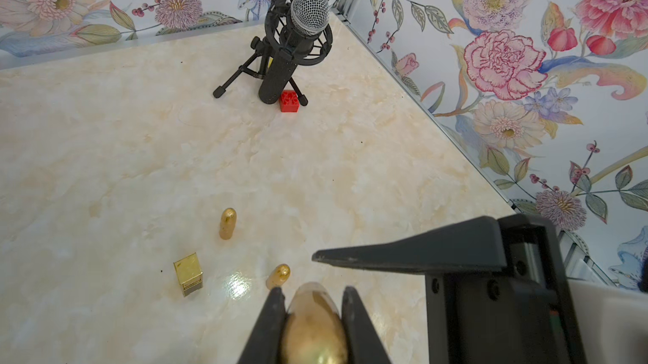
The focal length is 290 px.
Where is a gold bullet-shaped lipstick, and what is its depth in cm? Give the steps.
Location: (315, 340)
Opposite edges: (280, 342), (346, 342)
Size in the image = 346 − 280 = 66 px
Real size ≈ 1.7 cm
Distance from the camera = focal length × real size / size in the image = 290 × 1.7 / 66 = 7.5 cm
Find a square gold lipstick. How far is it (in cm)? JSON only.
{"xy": [188, 274], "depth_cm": 29.3}
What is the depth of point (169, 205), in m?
0.40
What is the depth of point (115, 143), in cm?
41.6
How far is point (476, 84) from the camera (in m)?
0.65
